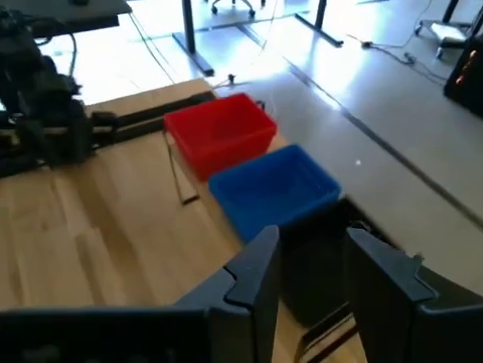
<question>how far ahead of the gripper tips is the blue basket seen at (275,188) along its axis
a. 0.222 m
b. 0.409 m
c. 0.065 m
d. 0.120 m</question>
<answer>b</answer>
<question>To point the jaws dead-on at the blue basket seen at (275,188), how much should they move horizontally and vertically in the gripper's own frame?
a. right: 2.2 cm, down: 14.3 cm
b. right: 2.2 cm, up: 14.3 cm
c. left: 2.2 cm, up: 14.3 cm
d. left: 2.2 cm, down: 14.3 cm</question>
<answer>d</answer>
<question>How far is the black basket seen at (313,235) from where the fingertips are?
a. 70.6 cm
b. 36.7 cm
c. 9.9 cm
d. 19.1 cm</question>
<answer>b</answer>
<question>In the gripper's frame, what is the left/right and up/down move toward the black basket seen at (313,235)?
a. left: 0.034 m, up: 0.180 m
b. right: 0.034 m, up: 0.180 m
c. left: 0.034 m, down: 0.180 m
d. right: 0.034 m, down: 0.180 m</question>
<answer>d</answer>
